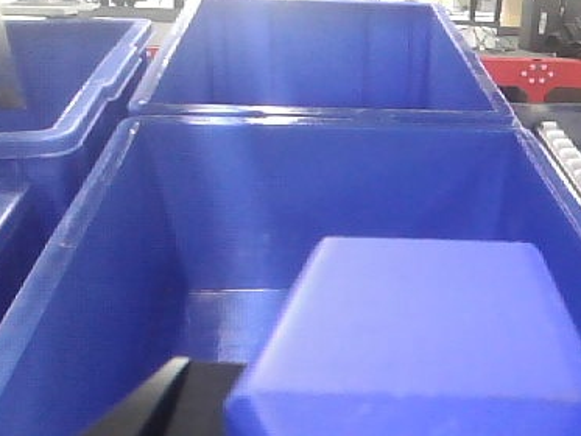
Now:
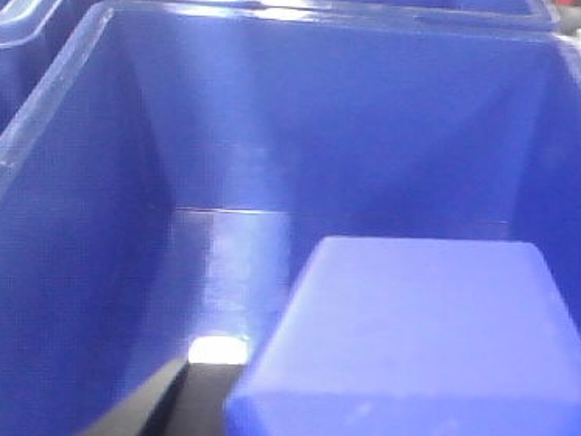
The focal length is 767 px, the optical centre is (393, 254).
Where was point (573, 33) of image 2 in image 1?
[538, 126]
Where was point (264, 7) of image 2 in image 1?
[264, 115]
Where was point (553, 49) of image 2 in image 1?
[512, 137]
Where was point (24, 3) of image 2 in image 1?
[69, 121]
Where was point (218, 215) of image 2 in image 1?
[227, 295]
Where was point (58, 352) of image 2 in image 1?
[101, 406]
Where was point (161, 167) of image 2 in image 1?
[178, 254]
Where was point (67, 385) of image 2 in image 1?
out of view
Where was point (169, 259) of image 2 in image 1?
[187, 333]
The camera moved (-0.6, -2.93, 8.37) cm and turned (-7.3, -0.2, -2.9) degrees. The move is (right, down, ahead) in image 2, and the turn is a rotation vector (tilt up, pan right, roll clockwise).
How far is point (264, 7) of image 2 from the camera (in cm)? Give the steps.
Same point in image 1: (264, 115)
Lens distortion: small
Corrected for the turn = (264, 115) rotated by (7.3, 0.2, 2.9) degrees = (273, 5)
Disparity in x = 273 − 264 = 9 px, too small to triangulate
Depth ≈ 56.4 cm
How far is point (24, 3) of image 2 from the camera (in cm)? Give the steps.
Same point in image 1: (69, 121)
Lens distortion: small
Corrected for the turn = (69, 121) rotated by (7.3, 0.2, 2.9) degrees = (72, 1)
Disparity in x = 72 − 24 = 48 px
Pixels from centre = 72 − 393 = -321 px
Depth = (focal length × move right − pixels from centre × move ahead) ÷ disparity = (767 × (-0.6) − (-321) × 8.37) ÷ 48 = (-460.2 − (-2686.77)) ÷ 48 = 2226.57 ÷ 48 = 46.4 cm
